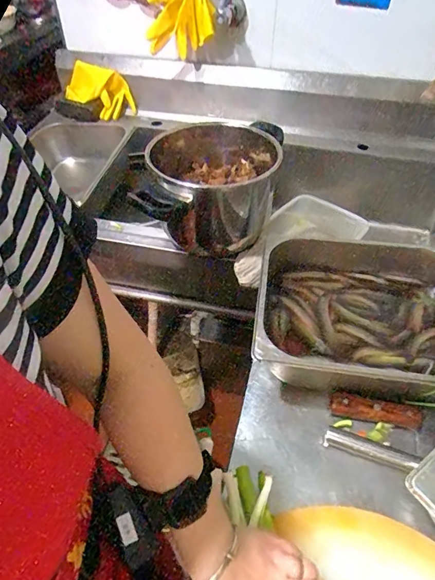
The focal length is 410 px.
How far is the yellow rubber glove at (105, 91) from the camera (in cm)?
119.6
